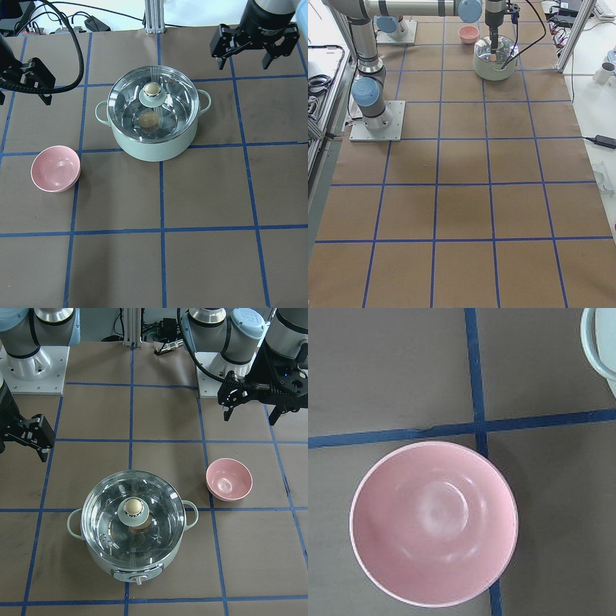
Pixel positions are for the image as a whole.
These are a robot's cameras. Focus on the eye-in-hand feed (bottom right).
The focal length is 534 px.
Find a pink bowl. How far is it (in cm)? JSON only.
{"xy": [434, 523], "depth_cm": 47.0}
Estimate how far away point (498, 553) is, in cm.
43.9
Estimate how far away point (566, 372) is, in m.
0.470
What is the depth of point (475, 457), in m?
0.423
